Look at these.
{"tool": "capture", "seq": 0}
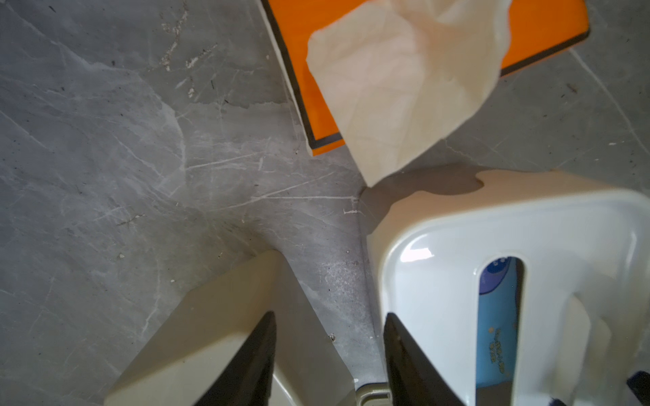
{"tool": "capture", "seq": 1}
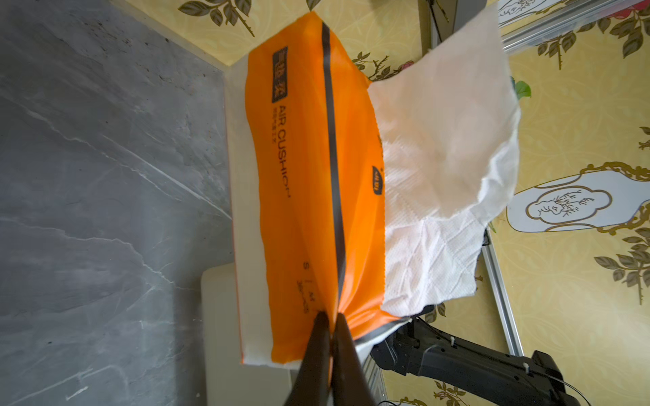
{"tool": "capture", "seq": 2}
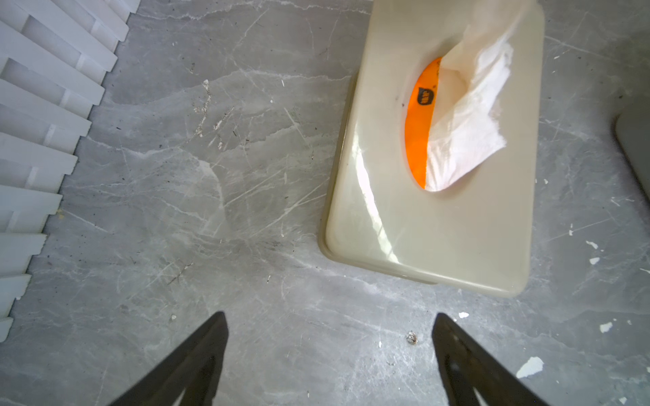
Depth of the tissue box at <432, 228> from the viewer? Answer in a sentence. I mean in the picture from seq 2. Along the camera's viewing axis, the tissue box at <432, 228> is 13.4 centimetres out.
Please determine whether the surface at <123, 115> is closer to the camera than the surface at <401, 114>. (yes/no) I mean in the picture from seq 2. No
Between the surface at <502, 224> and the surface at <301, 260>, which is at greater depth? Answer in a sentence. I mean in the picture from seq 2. Seen from the camera, of the surface at <502, 224> and the surface at <301, 260> the further one is the surface at <301, 260>.
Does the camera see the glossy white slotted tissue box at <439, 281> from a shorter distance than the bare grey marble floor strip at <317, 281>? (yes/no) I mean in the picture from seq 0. Yes
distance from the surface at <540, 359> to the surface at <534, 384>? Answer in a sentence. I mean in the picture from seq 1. The vector from the surface at <540, 359> to the surface at <534, 384> has a length of 6.5 centimetres.
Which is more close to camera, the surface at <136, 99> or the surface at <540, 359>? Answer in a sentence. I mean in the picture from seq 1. In the depth comparison of the surface at <136, 99> and the surface at <540, 359>, the closer one is the surface at <136, 99>.
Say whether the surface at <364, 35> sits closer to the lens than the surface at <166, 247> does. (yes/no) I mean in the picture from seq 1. No
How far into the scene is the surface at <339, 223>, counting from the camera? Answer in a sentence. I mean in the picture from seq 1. The camera is separated from the surface at <339, 223> by 9.3 centimetres.
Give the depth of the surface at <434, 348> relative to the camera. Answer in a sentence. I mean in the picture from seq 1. The surface at <434, 348> has a depth from the camera of 35.1 centimetres.
